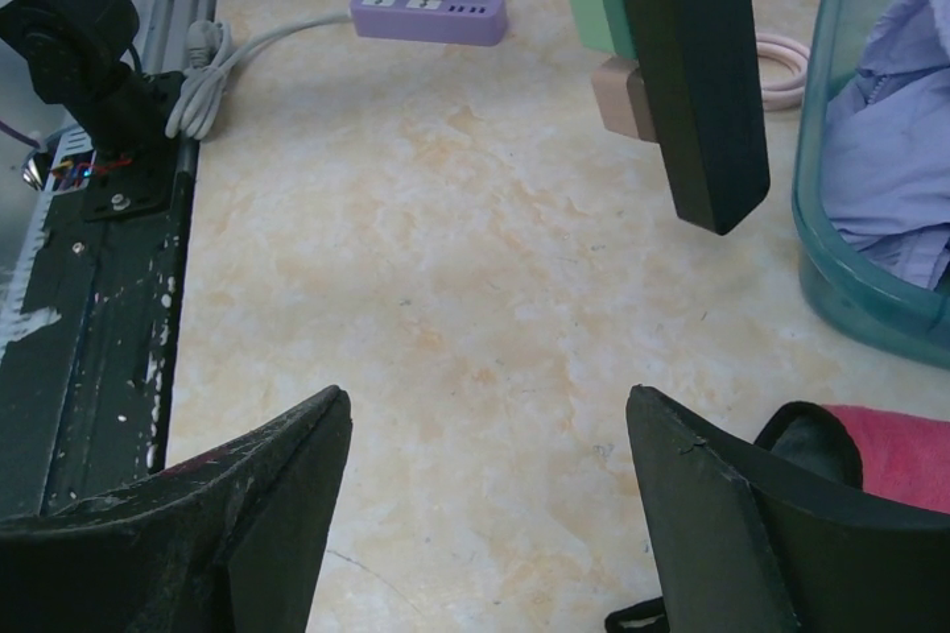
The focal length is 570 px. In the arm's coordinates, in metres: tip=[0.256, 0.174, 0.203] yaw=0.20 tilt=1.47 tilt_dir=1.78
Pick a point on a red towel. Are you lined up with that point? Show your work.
Red towel: at (944, 467)
Going straight down, the gripper lands at: (515, 558)
Gap right in the picture ≈ 0.222 m
Gap up in the picture ≈ 0.035 m
Picture right, in the arm's axes = (cos(yaw), sin(yaw)) = (cos(0.20), sin(0.20)) = (0.980, 0.199)
Picture up, in the arm's axes = (-sin(yaw), cos(yaw)) = (-0.199, 0.980)
Move = gap right × picture right + gap up × picture up = 0.222 × (0.980, 0.199) + 0.035 × (-0.199, 0.980) = (0.211, 0.078) m
Target = tip + move = (0.256, 0.174) + (0.211, 0.078) = (0.467, 0.252) m
Length of the move = √(0.211² + 0.078²) = 0.225 m
Lined up (within 0.02 m)? 0.225 ≥ 0.02, so no
